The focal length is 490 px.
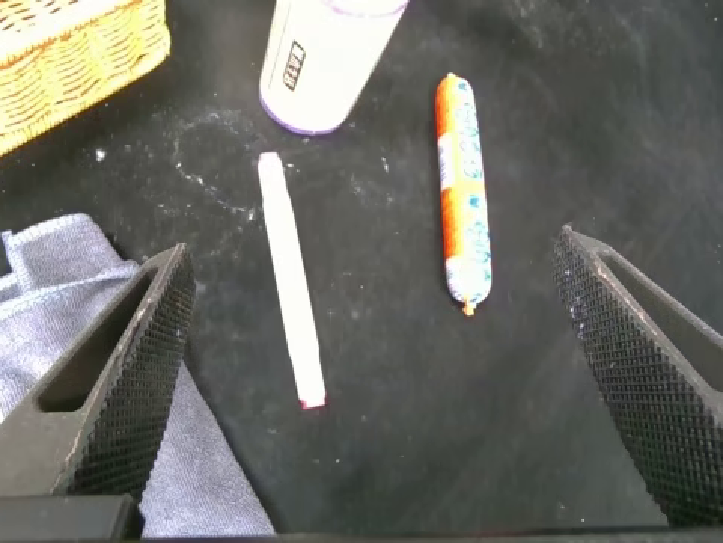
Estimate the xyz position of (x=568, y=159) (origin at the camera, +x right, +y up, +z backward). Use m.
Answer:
(0.165, 0.090, -0.397)

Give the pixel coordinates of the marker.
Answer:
(289,282)

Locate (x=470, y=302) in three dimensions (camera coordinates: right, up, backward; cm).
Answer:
(6.7, -1.9, -30.6)

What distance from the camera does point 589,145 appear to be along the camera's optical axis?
16.16 inches

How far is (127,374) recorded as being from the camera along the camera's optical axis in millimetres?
81

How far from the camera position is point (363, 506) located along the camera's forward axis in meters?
0.260

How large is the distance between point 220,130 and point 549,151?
0.254 meters

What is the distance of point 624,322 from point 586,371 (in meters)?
0.273

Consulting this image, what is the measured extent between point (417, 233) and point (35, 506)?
0.286m

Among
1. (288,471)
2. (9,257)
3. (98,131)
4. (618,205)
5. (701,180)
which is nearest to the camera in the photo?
(9,257)

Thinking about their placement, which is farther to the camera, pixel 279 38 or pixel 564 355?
pixel 564 355

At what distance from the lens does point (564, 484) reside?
1.001 ft

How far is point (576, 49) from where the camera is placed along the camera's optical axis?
443 mm

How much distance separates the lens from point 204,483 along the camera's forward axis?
0.216 m

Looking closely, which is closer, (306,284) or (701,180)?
(306,284)

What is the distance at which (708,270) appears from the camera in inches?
16.26

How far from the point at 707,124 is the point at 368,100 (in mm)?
344

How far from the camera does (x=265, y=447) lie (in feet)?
0.830
